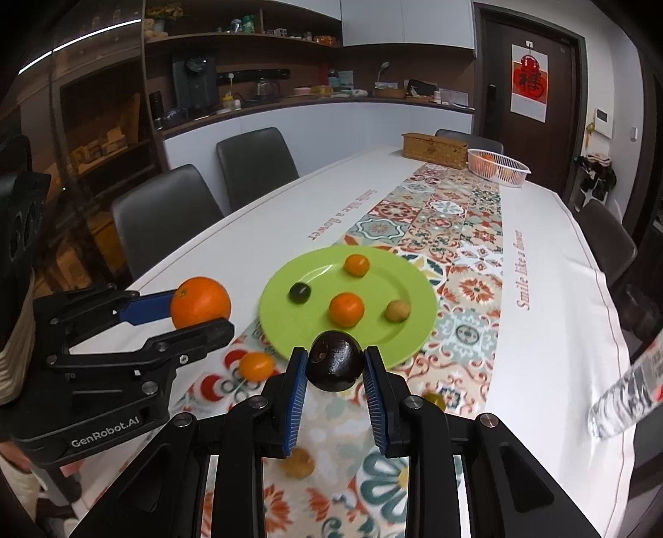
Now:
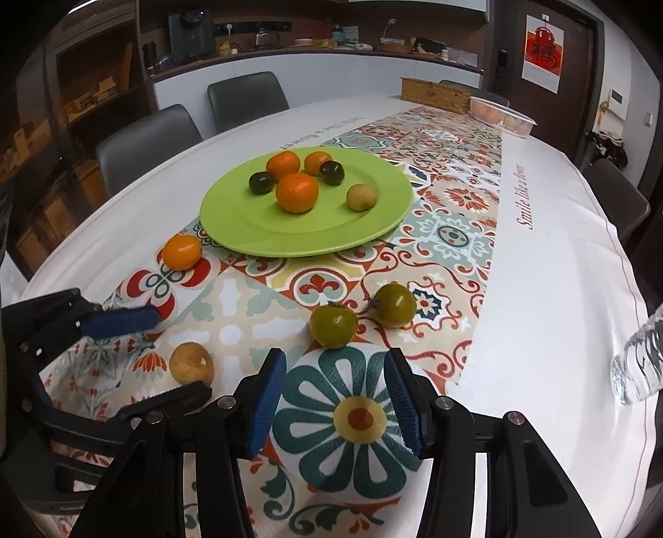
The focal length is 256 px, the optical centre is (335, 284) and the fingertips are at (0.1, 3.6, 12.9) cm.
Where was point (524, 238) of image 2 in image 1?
[524, 321]
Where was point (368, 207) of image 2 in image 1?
[403, 319]
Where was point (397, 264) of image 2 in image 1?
[428, 367]
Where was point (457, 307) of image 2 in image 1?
[471, 396]
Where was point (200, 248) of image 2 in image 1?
[273, 363]
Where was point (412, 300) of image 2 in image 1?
[441, 397]
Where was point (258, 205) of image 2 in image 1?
[311, 316]
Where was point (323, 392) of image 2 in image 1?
[390, 467]
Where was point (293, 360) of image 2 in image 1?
[368, 449]
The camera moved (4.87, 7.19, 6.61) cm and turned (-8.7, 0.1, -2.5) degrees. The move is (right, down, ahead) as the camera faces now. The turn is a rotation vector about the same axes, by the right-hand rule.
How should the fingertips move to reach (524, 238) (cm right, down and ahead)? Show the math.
Match in image 1: (524, 321)
Lens distortion: too large to triangulate
Estimated depth ≈ 22.7 cm
Right of the camera ≈ 21.3 cm
Down from the camera ≈ -5.3 cm
From the fingertips = (right, down, depth) - fingertips = (21.3, -5.3, 22.7) - (0.1, 3.6, 12.9) = (21.2, -8.9, 9.8) cm
If I closed now, would that point be between the fingertips? no
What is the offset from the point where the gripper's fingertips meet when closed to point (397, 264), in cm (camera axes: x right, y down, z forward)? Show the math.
Match in image 1: (428, 367)
Lens distortion: too large to triangulate
Estimated depth ≈ 20.0 cm
Right of the camera ≈ 5.0 cm
Down from the camera ≈ -1.7 cm
From the fingertips = (right, down, depth) - fingertips = (5.0, -1.7, 20.0) - (0.1, 3.6, 12.9) = (4.9, -5.3, 7.1) cm
If I closed now, would that point be between the fingertips? no
